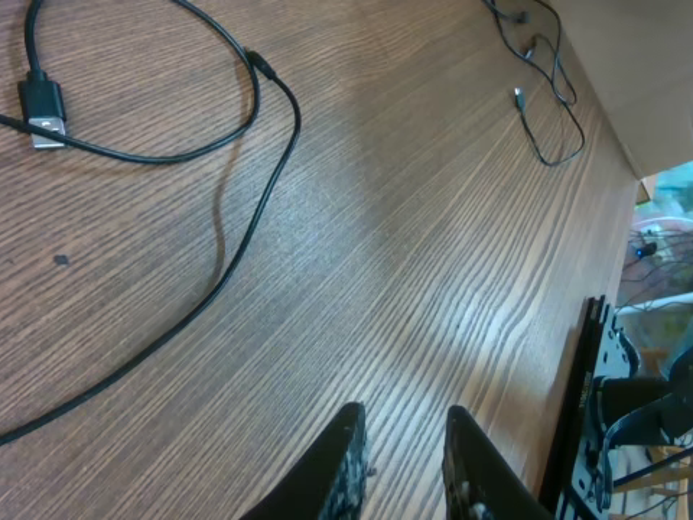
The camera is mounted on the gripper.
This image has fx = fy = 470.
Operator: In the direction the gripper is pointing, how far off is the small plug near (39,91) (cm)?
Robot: Roughly 14.2 cm.
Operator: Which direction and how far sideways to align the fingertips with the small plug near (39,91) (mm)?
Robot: Left: 161 mm.
